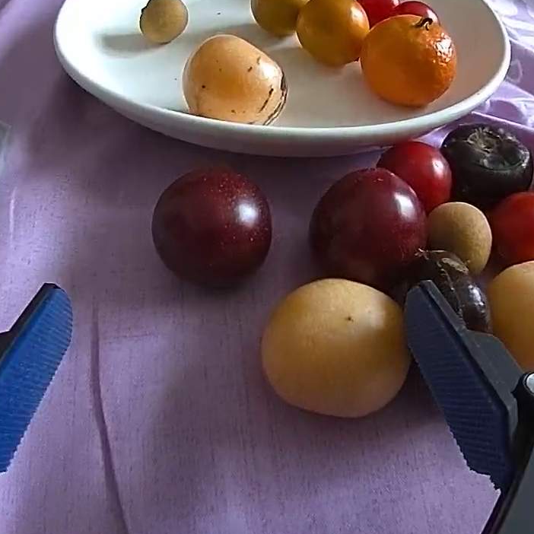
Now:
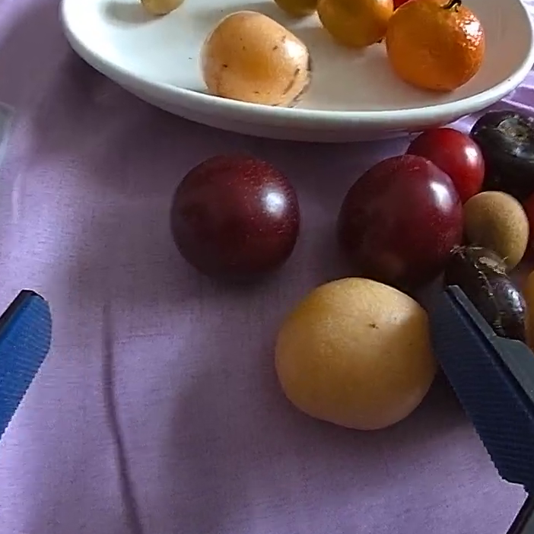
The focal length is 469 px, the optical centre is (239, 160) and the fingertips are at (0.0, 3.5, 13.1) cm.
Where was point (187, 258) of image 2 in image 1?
[168, 265]
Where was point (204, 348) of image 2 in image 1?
[185, 347]
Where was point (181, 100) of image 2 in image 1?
[163, 118]
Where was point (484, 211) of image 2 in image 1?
[447, 220]
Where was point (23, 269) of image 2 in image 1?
[19, 275]
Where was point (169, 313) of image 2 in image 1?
[154, 315]
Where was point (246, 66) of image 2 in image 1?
[223, 87]
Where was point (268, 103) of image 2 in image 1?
[244, 121]
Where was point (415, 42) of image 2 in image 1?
[388, 60]
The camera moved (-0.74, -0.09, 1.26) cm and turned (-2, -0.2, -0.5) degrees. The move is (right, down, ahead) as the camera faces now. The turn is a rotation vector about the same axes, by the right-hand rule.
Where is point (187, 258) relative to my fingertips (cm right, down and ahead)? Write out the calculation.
In image 1: (168, 265)
Lens distortion: small
With the camera's turn undone = (168, 265) rotated by (2, 0.2, 0.5) degrees = (169, 247)
Shift in x = 169 − 187 = -18 px
Pixels from centre = 169 − 239 = -70 px
Depth = (focal length × move right − pixels from centre × move ahead) ÷ shift = (469 × (-0.74) − (-70) × 1.26) ÷ (-18) = (-347.06 − (-88.2)) ÷ (-18) = -258.86 ÷ (-18) = 14.4 cm
Right of the camera = (x − centre x) × depth ÷ focal length = (187 − 239) × 14.4 ÷ 469 = -1.6 cm
Down from the camera = (y − centre y) × depth ÷ focal length = (258 − 160) × 14.4 ÷ 469 = 3.0 cm
From the fingertips = (right, down, depth) − fingertips = (-1.6, 3.0, 14.4) − (0.0, 3.5, 13.1) = (-1.6, -0.5, 1.3) cm
Between the fingers? maybe
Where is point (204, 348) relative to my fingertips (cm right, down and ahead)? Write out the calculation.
In image 1: (185, 347)
Lens distortion: significant, but it mostly cancels in the depth
With the camera's turn undone = (185, 347) rotated by (2, 0.2, 0.5) degrees = (186, 328)
Shift in y = 328 − 348 = -20 px
Pixels from centre = 328 − 160 = 168 px
Depth = (focal length × move down − pixels from centre × move ahead) ÷ shift = (469 × (-0.09) − 168 × 1.26) ÷ (-20) = (-42.21 − 211.68) ÷ (-20) = -253.89 ÷ (-20) = 12.7 cm
Right of the camera ≈ -1.0 cm
Down from the camera ≈ 5.4 cm
From the fingertips = (right, down, depth) − fingertips = (-1.0, 5.4, 12.7) − (0.0, 3.5, 13.1) = (-1.0, 1.9, -0.4) cm
Between the fingers? maybe
